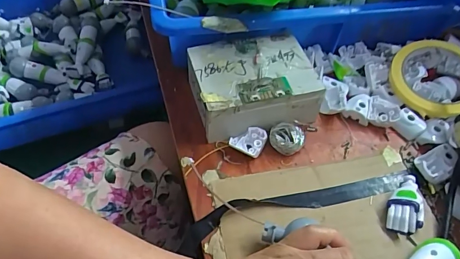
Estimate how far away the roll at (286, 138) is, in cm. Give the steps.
Opposite edges: (268, 138), (305, 138)
Physical size ≈ 3.7 cm
Apparent size = 305 − 268 = 37 px
Focal length ≈ 390 px
Depth = focal length × physical size ÷ apparent size = 390 × 3.7 ÷ 37 = 39.0 cm
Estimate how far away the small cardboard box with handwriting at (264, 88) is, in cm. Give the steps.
Opposite edges: (194, 98), (317, 73)
Physical size ≈ 13.2 cm
Apparent size = √((317 − 194)² + (98 − 73)²) = 126 px
Depth = focal length × physical size ÷ apparent size = 390 × 13.2 ÷ 126 = 40.9 cm
